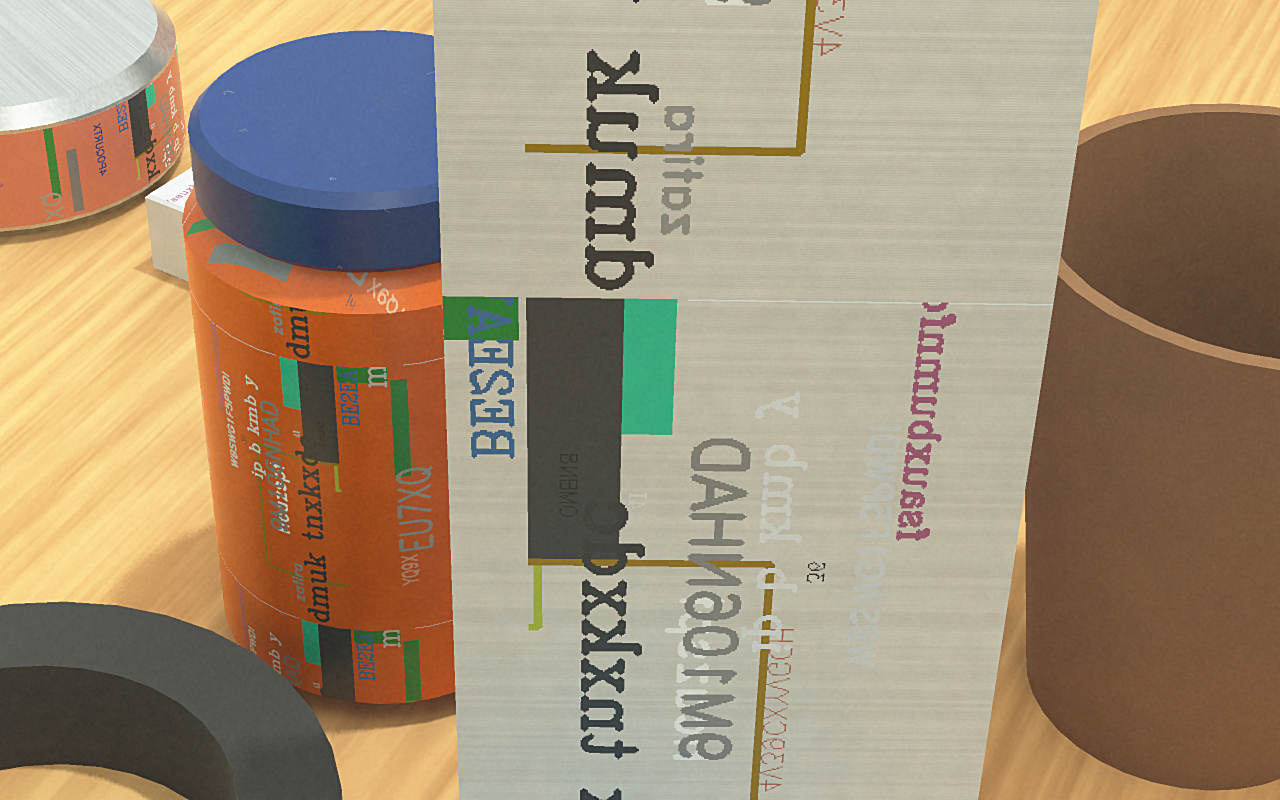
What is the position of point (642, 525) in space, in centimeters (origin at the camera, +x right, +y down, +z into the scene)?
(0.0, 1.5, 28.7)

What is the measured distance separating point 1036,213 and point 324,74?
17.4 centimetres

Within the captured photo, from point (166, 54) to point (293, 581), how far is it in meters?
0.204

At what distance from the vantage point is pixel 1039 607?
42.5 cm

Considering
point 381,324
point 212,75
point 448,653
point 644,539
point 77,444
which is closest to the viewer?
point 644,539

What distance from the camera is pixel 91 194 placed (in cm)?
56.2

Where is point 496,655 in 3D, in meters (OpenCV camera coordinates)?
(-0.018, 0.033, 0.299)

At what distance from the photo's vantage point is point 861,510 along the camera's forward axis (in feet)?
0.938

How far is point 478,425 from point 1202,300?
0.202m

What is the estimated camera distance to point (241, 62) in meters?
0.403

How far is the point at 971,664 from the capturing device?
0.301m

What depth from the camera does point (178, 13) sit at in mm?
659

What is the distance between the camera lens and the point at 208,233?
0.390m

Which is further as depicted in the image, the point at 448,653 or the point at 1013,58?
the point at 448,653

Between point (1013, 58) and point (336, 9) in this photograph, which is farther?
point (336, 9)

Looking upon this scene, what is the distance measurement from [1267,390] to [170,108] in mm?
313

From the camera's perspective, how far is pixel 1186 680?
40.4cm
